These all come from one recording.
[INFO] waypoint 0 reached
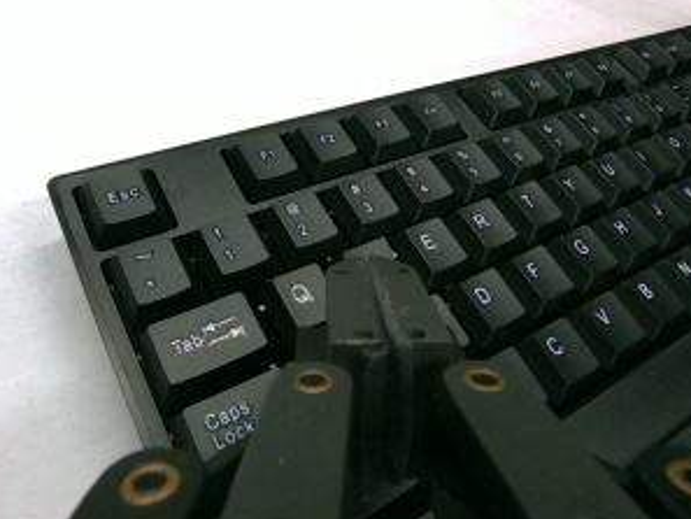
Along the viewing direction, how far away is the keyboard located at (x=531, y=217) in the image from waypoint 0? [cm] 14.4
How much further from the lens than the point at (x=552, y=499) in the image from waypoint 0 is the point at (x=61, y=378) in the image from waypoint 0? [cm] 6.4
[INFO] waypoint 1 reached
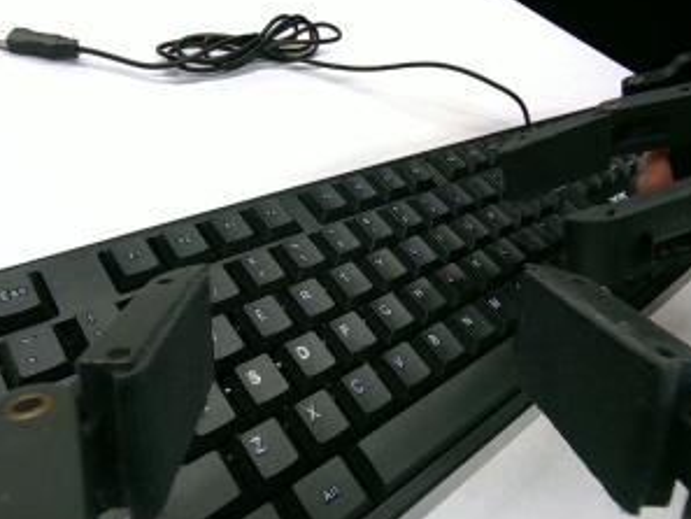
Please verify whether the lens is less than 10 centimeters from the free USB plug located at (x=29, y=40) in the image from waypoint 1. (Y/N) N
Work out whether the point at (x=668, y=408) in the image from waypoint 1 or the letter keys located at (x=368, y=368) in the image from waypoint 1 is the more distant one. letter keys located at (x=368, y=368) in the image from waypoint 1
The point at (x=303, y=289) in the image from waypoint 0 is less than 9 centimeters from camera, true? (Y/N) N
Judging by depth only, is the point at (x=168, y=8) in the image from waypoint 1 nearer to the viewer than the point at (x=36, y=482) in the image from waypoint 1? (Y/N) N
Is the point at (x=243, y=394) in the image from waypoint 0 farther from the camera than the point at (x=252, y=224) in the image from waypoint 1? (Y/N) N
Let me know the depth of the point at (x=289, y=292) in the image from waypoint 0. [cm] 11.4
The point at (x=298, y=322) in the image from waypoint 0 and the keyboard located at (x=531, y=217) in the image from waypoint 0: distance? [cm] 7.7
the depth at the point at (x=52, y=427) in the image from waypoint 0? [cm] 10.7
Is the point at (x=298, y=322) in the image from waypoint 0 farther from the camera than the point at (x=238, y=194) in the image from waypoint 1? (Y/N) N
